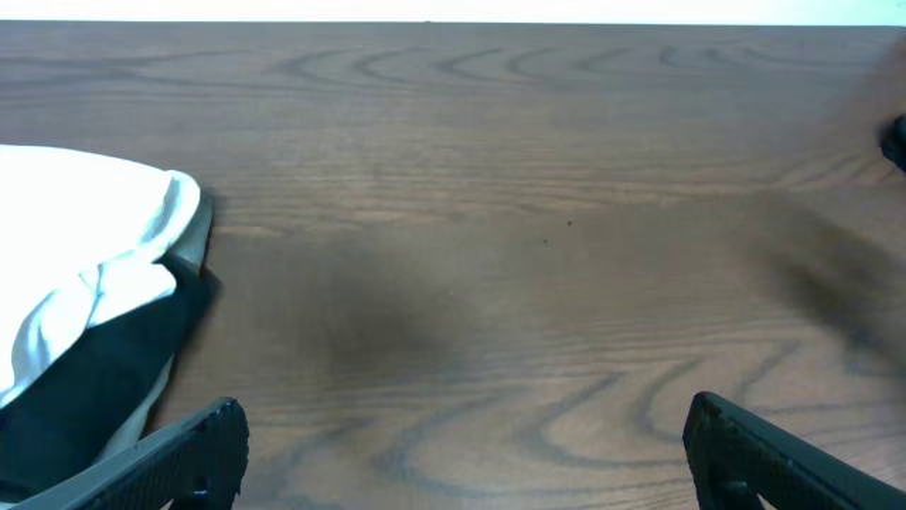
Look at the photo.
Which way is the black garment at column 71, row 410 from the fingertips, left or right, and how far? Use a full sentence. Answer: Measured sideways from the fingers, the position of the black garment at column 71, row 410 is 22.1 cm left.
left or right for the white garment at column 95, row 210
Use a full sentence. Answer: Relative to my fingers, the white garment at column 95, row 210 is on my left.
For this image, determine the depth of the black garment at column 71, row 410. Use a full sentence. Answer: In this image, the depth of the black garment at column 71, row 410 is roughly 26.1 cm.
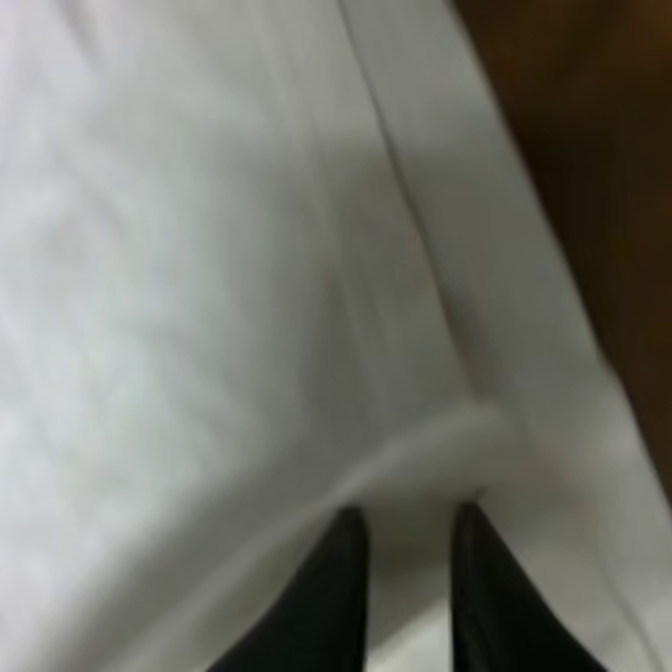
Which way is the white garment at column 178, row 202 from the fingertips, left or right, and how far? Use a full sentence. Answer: Measured sideways from the fingers, the position of the white garment is 5.2 cm left.
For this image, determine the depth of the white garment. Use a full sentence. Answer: In this image, the depth of the white garment is roughly 13.5 cm.
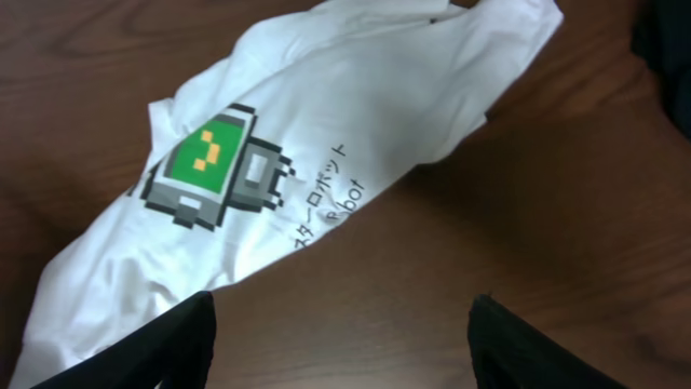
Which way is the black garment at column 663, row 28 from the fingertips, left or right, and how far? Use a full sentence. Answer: Measured sideways from the fingers, the position of the black garment at column 663, row 28 is 26.5 cm right.
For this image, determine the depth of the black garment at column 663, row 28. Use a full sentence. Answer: In this image, the depth of the black garment at column 663, row 28 is roughly 28.9 cm.
